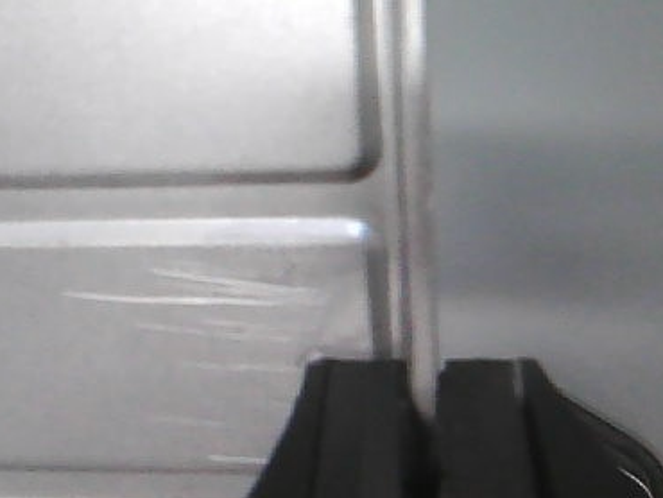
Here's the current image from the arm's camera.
Q: How far away from the viewer does pixel (137, 172) sit? Roughly is fine.
A: The depth is 0.13 metres.
Q: Which object lies further away from the lens, pixel (574, 459) or pixel (291, 99)?
A: Farther: pixel (291, 99)
Q: How far is the tray near (110, 301) from me, looking through this camera? Roughly is fine.
A: The camera is 0.13 metres from the tray near (110, 301).
Q: I need to know if pixel (60, 47) is closer than 0.31 metres to the camera. (yes/no)
A: Yes
Q: Give me the range from the camera to pixel (402, 104). Roughly is fine.
A: Its depth is about 0.11 metres.
